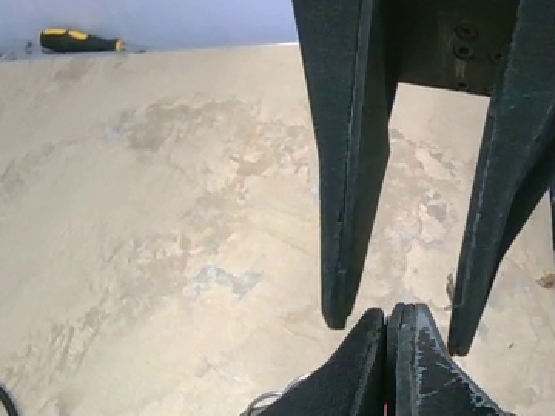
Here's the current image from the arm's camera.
Query: Pick the farther one: the surface at [424, 128] or the surface at [161, 56].
Result: the surface at [161, 56]
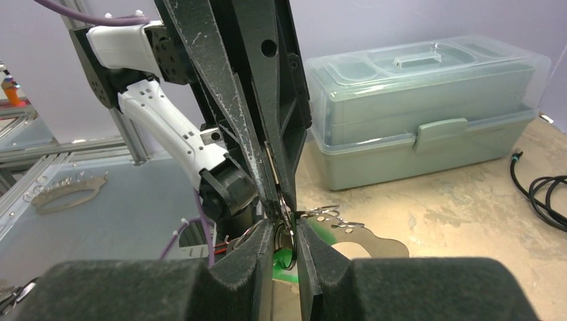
Query: Pick the farther one: the surface at [235, 106] or the surface at [159, 225].
Result: the surface at [159, 225]
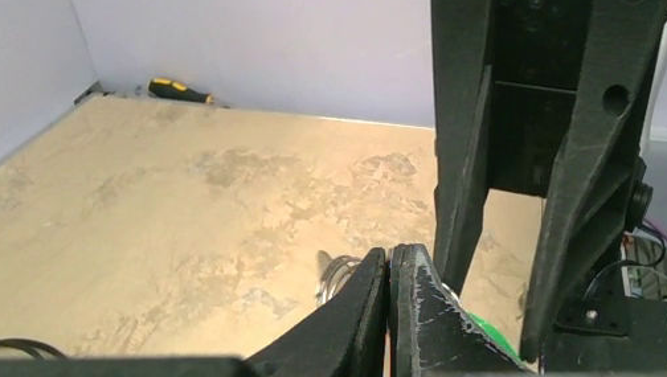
Query: Pick the farther one: the surface at [465, 295] or the surface at [620, 222].
Result: the surface at [465, 295]
